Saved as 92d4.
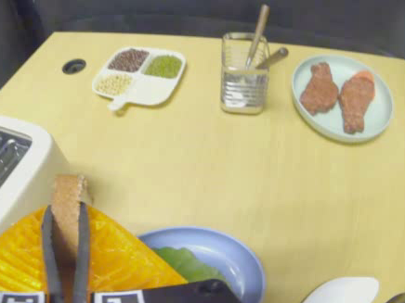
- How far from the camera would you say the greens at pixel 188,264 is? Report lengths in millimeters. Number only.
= 336
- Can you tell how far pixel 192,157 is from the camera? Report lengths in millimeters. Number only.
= 457
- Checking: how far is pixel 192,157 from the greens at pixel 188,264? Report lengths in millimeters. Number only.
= 184
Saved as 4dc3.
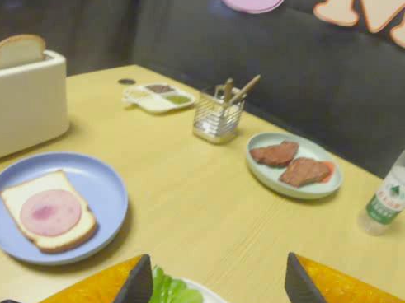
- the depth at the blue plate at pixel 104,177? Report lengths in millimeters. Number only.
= 383
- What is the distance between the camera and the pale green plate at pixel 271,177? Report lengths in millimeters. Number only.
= 442
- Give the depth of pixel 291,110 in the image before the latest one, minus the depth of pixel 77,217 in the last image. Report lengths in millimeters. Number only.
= 203
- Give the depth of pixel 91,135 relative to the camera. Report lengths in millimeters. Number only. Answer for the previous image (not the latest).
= 475
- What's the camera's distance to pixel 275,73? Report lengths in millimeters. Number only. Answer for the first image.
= 565
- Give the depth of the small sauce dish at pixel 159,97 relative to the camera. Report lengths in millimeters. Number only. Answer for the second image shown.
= 687
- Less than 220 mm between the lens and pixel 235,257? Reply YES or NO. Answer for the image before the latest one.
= NO
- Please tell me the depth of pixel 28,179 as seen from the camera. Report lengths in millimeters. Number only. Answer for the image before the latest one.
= 240
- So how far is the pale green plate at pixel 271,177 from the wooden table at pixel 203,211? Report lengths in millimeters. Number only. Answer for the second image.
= 134
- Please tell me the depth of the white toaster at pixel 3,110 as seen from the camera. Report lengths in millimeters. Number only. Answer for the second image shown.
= 335
